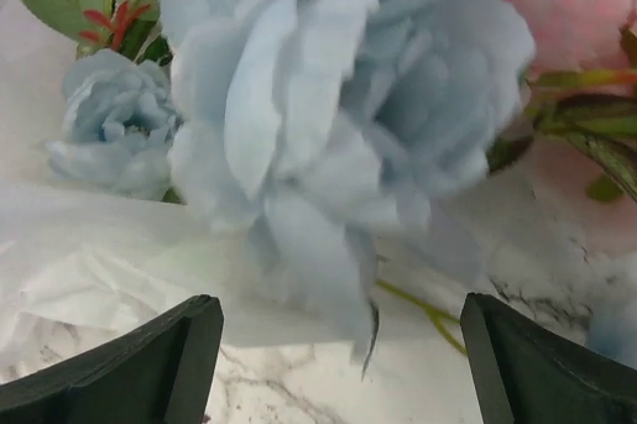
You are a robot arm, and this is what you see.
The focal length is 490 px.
From the camera's view, to sweep the pink artificial rose at (612, 228) away from the gripper, do you sweep to the left?
=> No
Would a left-to-right scan of this photo reach the pale blue rose at (121, 85) before the pink artificial rose at (612, 228)?
=> Yes
